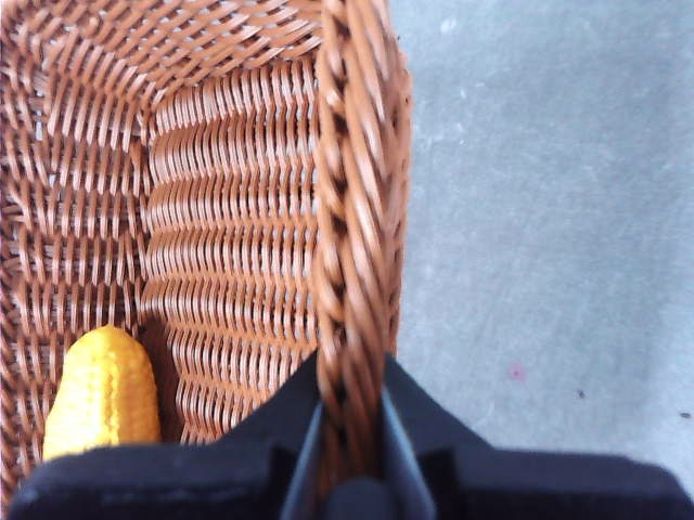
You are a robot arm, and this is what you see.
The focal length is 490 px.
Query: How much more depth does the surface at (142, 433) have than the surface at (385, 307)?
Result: approximately 9.9 cm
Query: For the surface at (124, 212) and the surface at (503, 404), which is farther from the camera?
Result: the surface at (503, 404)
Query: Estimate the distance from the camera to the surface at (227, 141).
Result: approximately 21.0 cm
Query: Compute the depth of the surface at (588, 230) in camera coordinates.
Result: approximately 30.9 cm
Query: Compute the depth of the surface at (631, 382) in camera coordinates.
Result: approximately 28.1 cm
